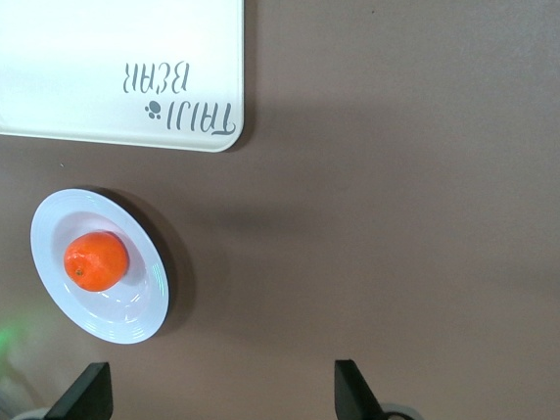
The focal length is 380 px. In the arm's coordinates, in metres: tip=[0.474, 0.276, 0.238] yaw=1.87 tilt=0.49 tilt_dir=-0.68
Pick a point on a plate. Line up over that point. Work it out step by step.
Plate: at (145, 320)
Going straight down, the gripper lands at: (335, 205)
Gap right in the image ≈ -0.225 m
Gap up in the image ≈ -0.176 m
Image right, in the arm's axes = (cos(yaw), sin(yaw)) = (cos(1.87), sin(1.87)) = (-0.295, 0.956)
Image up, in the arm's axes = (-sin(yaw), cos(yaw)) = (-0.956, -0.295)
Move = gap right × image right + gap up × image up = -0.225 × (-0.295, 0.956) + (-0.176) × (-0.956, -0.295) = (0.235, -0.163) m
Goal = tip + move = (0.474, 0.276) + (0.235, -0.163) = (0.709, 0.113) m
Length of the move = √(0.235² + (-0.163)²) = 0.286 m
Lined up to begin with (within 0.02 m)? 0.286 ≥ 0.02, so no
